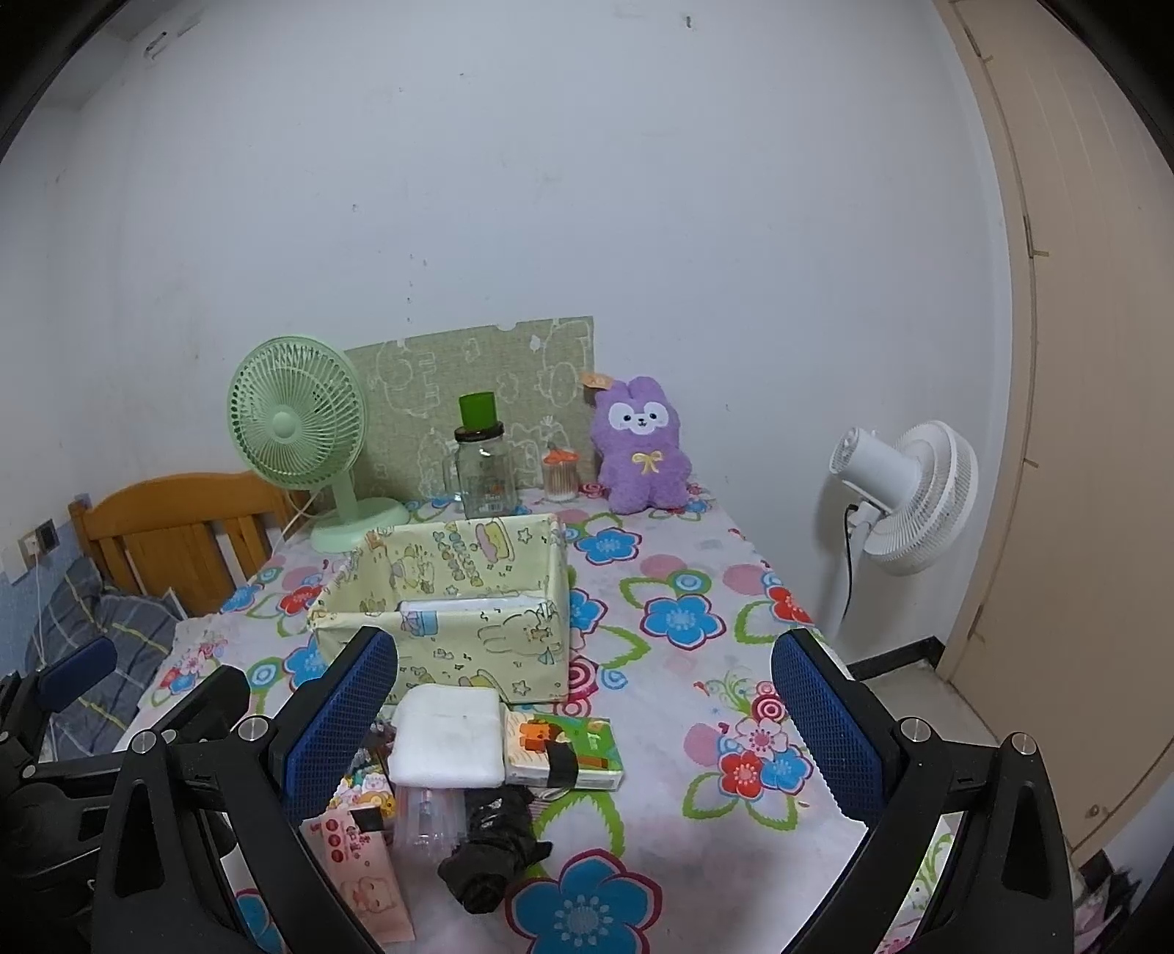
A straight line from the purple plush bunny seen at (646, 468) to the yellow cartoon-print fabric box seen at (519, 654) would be 0.387 m long.
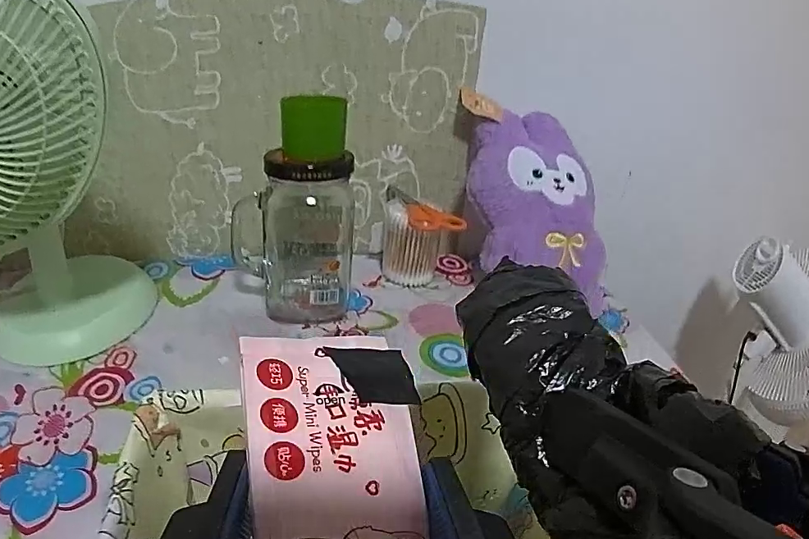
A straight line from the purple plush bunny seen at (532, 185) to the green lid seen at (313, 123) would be 0.216 m long.
